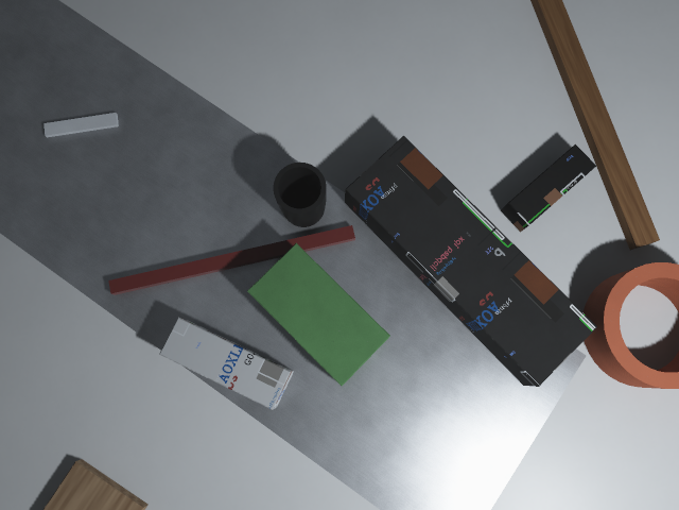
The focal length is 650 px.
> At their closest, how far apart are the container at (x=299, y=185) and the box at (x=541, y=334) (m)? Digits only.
0.016
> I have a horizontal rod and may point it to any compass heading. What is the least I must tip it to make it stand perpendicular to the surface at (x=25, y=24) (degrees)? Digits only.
90
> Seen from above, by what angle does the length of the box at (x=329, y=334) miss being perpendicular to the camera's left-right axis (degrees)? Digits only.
46
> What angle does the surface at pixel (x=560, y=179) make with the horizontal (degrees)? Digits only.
0
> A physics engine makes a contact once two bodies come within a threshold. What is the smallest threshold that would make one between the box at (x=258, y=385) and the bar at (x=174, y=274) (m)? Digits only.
0.036
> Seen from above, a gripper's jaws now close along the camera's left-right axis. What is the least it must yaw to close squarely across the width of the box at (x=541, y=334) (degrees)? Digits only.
44
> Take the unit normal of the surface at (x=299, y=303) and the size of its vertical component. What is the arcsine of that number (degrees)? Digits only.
90
